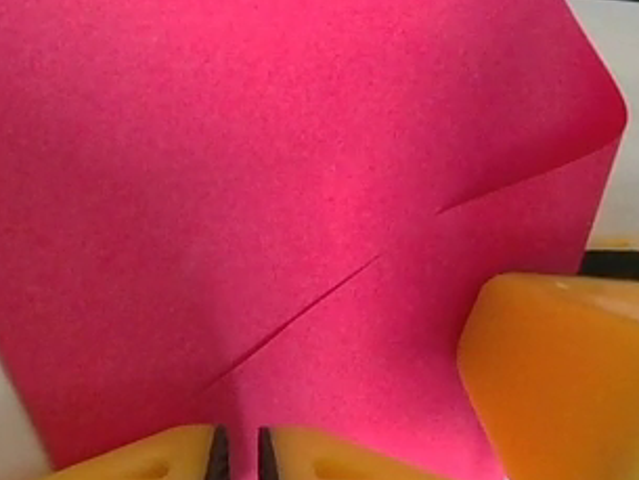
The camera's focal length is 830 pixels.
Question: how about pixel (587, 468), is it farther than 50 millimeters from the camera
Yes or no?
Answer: Yes

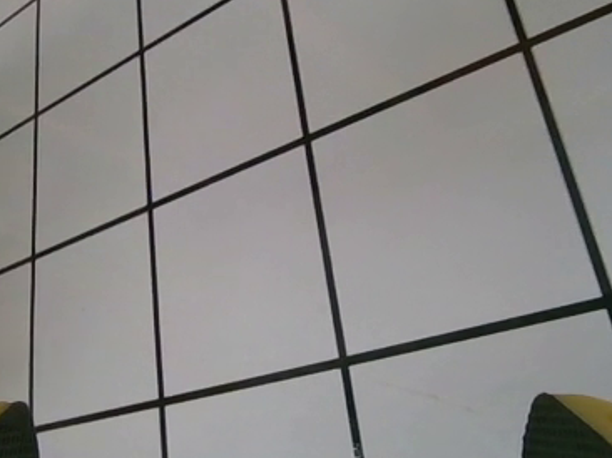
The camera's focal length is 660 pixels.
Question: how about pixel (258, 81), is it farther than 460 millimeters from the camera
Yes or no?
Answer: No

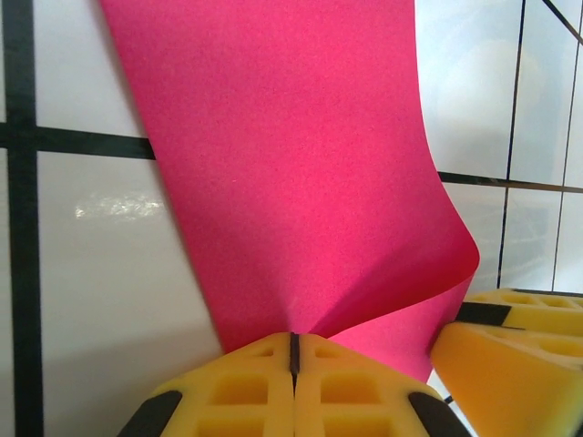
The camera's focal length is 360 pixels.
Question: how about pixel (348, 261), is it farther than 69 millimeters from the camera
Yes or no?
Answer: Yes

